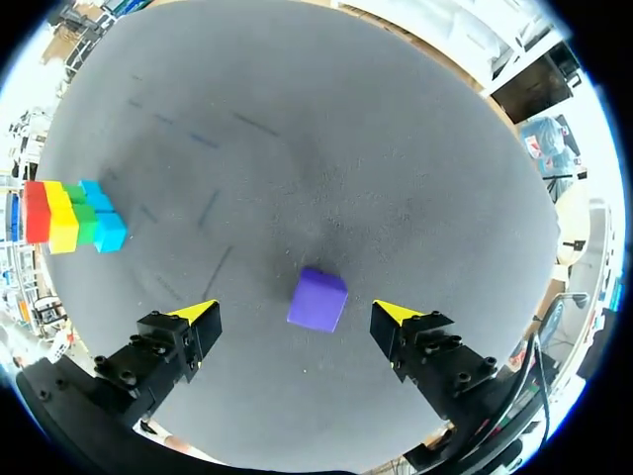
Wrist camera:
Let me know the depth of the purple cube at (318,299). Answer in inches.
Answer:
4.5
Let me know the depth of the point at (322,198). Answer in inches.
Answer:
5.7
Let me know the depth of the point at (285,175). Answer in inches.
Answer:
5.7
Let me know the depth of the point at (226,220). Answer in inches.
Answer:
5.9
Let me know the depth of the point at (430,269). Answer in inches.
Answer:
5.5
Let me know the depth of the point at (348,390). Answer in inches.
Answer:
5.9
